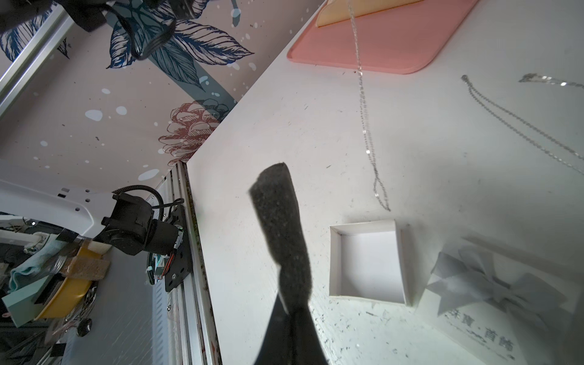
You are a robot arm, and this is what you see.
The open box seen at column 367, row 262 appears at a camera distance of 23.4 cm.
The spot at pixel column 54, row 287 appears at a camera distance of 56.5 cm.
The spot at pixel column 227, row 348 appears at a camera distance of 28.7 cm.
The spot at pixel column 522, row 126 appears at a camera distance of 20.7 cm.
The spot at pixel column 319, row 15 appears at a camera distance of 52.9 cm.
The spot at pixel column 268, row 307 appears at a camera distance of 27.9 cm.
